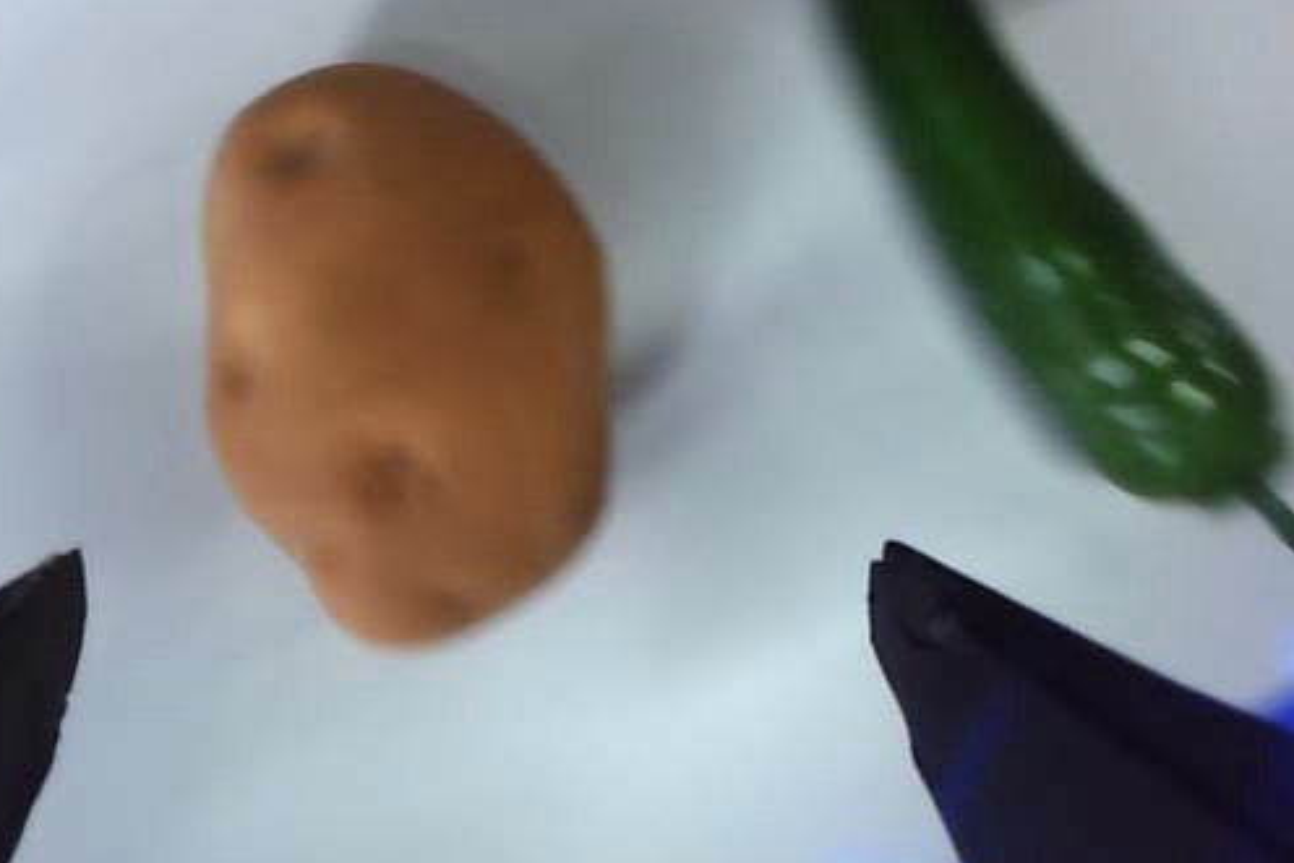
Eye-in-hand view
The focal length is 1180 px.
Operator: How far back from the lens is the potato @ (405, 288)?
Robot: It's about 15.6 cm away.
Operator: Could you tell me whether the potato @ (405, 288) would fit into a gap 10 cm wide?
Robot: Yes.
